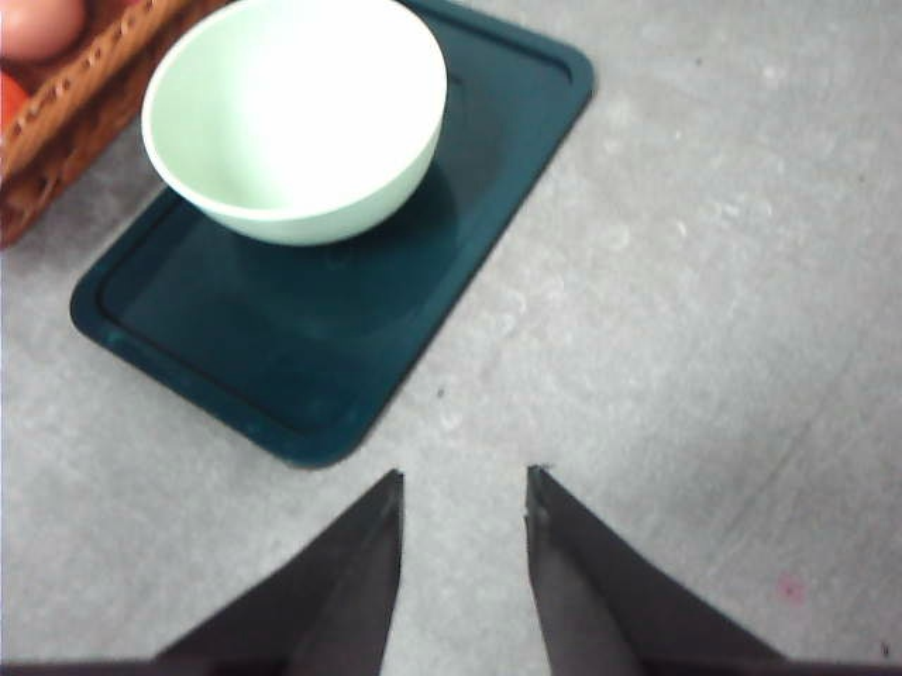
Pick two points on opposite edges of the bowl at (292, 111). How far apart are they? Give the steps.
Real size: about 13.0 cm
Edge pixels: (141, 122), (440, 122)
Size in pixels = 440 - 141 = 299 px
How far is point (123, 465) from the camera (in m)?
0.279
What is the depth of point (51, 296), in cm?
31.6
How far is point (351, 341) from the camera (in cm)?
29.4
